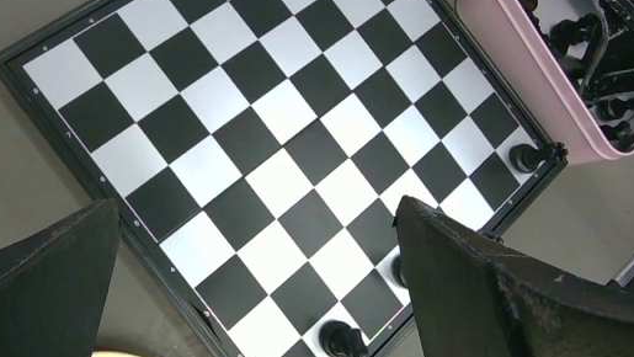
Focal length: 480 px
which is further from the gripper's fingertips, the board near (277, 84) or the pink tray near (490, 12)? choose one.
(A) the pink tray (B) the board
(A) the pink tray
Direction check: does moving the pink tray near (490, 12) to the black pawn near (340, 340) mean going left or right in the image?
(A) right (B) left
(B) left
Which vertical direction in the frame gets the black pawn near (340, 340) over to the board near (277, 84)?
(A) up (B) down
(A) up
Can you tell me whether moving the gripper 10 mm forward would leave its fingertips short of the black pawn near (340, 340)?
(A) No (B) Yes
(B) Yes
